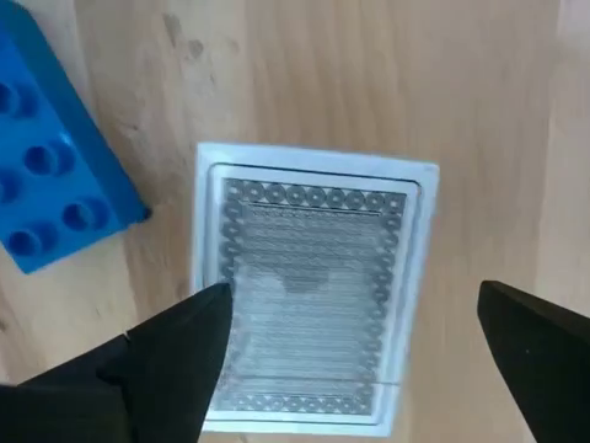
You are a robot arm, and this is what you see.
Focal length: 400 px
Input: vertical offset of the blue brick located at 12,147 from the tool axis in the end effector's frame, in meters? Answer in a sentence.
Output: The vertical component of the blue brick located at 12,147's offset from the gripper axis, in the wrist image, is 0.039 metres up.
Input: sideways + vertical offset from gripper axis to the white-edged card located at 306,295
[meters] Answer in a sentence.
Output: To face the white-edged card located at 306,295 head-on, the hand should translate 0.013 metres left and 0.000 metres down.
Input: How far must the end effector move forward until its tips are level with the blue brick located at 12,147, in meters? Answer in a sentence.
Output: The along-axis distance from the fingertips to the blue brick located at 12,147 works out to 0.007 metres.
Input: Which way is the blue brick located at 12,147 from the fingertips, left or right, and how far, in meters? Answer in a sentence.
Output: The left/right gap between the gripper fingers and the blue brick located at 12,147 measures 0.090 metres left.
